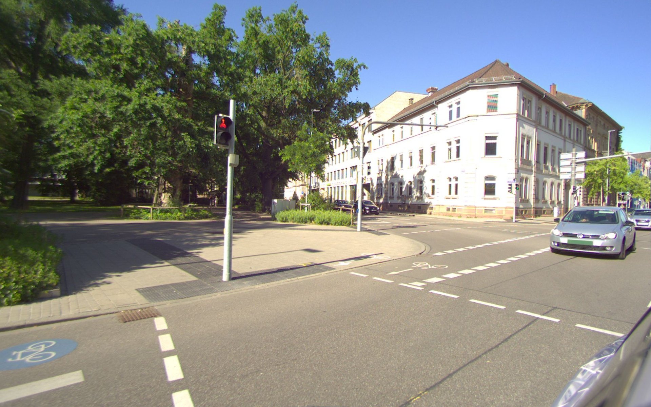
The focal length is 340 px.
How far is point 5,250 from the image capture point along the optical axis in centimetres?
545

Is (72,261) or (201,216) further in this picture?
(201,216)

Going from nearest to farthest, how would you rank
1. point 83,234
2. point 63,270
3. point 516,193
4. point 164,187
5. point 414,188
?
point 63,270
point 83,234
point 164,187
point 516,193
point 414,188

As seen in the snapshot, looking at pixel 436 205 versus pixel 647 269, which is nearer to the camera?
pixel 647 269

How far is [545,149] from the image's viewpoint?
35.2 metres

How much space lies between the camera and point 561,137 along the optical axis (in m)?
38.3

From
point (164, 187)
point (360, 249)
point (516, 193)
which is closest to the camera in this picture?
point (360, 249)

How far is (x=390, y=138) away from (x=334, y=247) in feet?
134

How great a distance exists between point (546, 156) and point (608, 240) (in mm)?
31042

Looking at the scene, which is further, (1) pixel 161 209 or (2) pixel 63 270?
(1) pixel 161 209

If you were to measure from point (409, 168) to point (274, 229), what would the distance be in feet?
104

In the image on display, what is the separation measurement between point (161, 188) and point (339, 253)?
1859 centimetres

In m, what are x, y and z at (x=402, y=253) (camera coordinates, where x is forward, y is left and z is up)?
(10.12, -2.46, -1.55)

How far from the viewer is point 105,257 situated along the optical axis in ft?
25.7

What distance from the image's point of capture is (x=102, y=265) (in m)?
7.05

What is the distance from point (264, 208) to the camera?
3402cm

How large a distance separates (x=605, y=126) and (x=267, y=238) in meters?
60.2

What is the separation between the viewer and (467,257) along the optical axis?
30.5ft

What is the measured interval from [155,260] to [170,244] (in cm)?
219

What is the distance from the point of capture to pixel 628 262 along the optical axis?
8611 millimetres

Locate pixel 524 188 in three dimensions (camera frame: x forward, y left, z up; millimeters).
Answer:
(31992, -19279, 1042)

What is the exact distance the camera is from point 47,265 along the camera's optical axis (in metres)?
5.50

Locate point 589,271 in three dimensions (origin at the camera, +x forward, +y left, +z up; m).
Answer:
(7.47, -5.95, -1.53)
